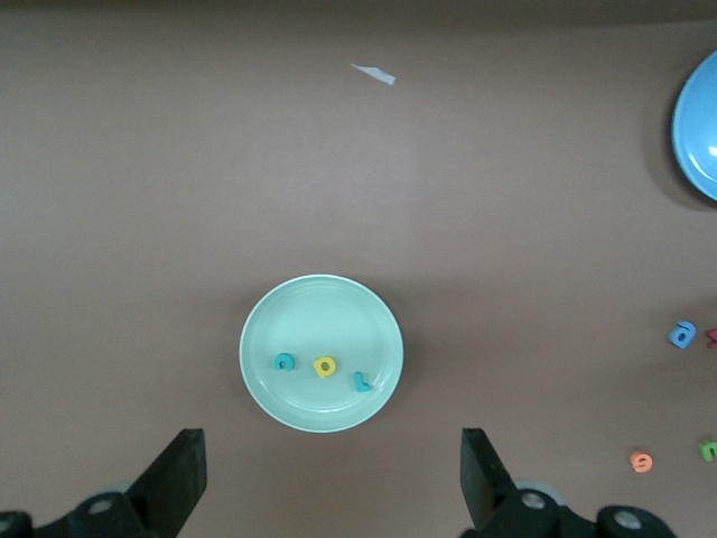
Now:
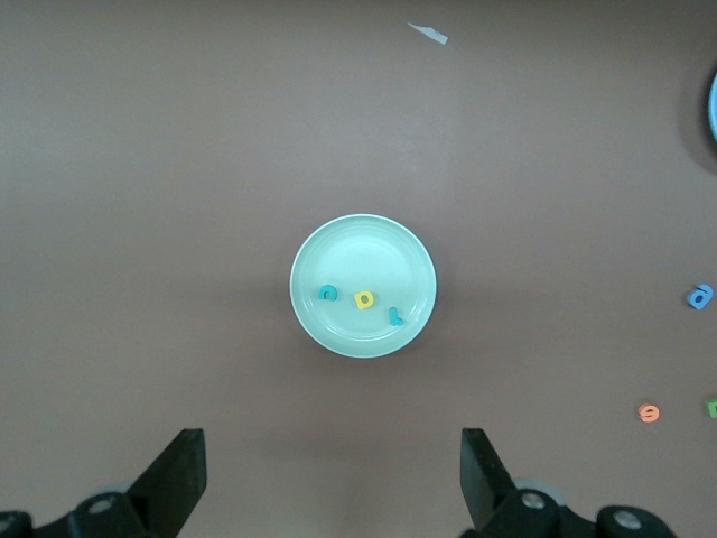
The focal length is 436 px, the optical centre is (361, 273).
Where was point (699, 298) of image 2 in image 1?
[682, 336]
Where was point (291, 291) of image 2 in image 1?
[242, 366]
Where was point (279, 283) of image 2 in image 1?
[228, 354]
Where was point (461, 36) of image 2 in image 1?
[409, 75]
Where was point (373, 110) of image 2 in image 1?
[319, 159]
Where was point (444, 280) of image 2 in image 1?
[410, 337]
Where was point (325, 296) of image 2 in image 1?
[281, 366]
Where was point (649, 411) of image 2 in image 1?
[641, 461]
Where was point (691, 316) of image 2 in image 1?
[675, 356]
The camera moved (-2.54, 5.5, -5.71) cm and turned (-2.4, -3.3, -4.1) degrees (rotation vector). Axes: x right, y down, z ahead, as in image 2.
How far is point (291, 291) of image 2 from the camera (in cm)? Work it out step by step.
Same point in image 1: (242, 366)
Lens distortion: small
With the camera's turn undone = (242, 366) rotated by (2.4, 3.3, 4.1) degrees = (264, 338)
Disparity in y = 338 − 291 = 47 px
Pixels from centre = 338 − 273 = 65 px
Depth = (focal length × move down − pixels from centre × move ahead) ÷ disparity = (436 × 5.5 − 65 × (-5.71)) ÷ 47 = (2398 − (-371.15)) ÷ 47 = 2769.15 ÷ 47 = 58.9 cm
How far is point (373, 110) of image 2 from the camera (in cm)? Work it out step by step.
Same point in image 1: (319, 159)
Lens distortion: small
With the camera's turn undone = (319, 159) rotated by (2.4, 3.3, 4.1) degrees = (353, 138)
Disparity in y = 138 − 110 = 28 px
Pixels from centre = 138 − 273 = -135 px
Depth = (focal length × move down − pixels from centre × move ahead) ÷ disparity = (436 × 5.5 − (-135) × (-5.71)) ÷ 28 = (2398 − 770.85) ÷ 28 = 1627.15 ÷ 28 = 58.1 cm
